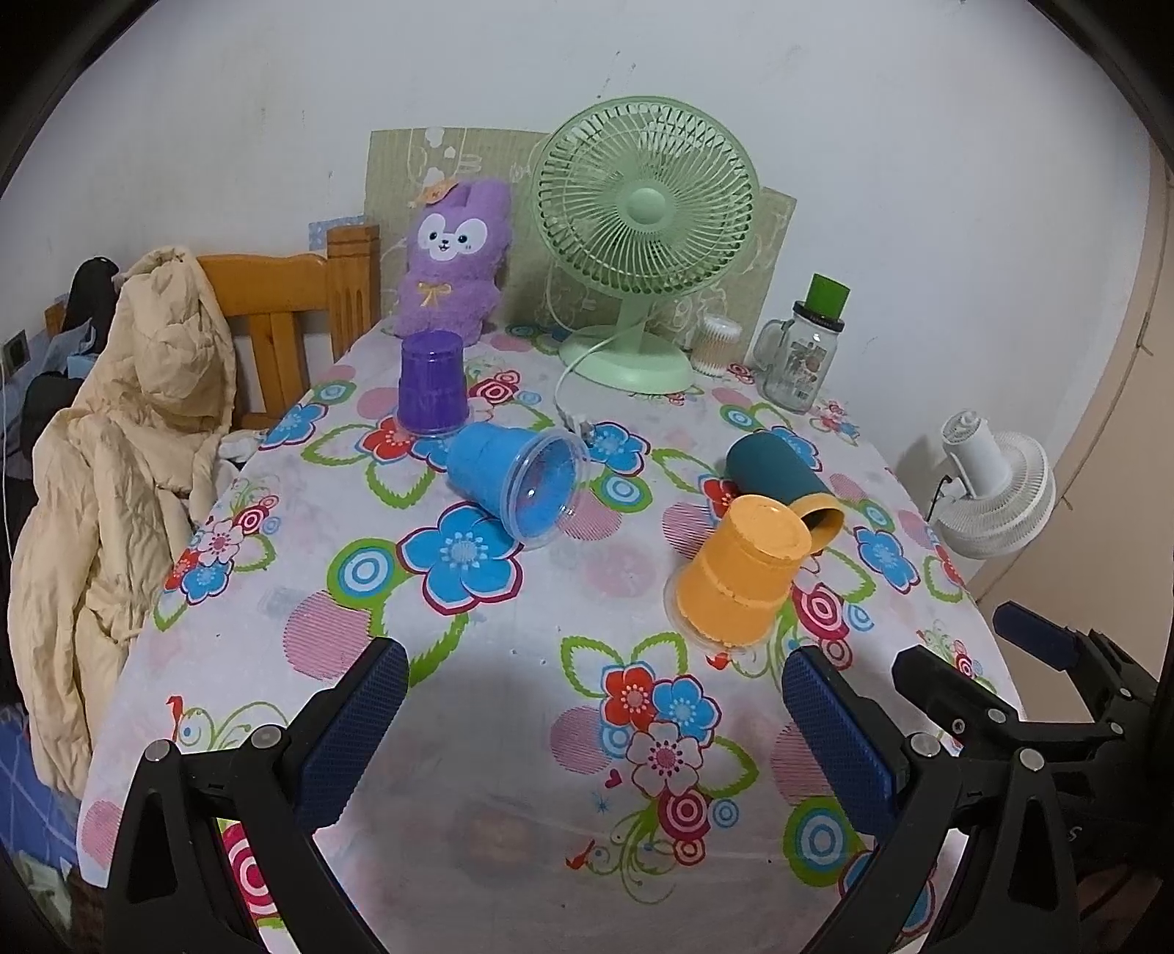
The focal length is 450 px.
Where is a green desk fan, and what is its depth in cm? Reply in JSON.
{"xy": [642, 235], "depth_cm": 35.4}
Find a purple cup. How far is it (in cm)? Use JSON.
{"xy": [431, 381], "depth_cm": 34.2}
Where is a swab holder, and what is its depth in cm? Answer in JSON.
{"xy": [715, 346], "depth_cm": 56.6}
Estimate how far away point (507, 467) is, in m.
0.26
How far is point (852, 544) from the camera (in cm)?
37.0
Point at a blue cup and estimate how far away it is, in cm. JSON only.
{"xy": [517, 473], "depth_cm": 26.7}
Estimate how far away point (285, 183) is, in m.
0.41
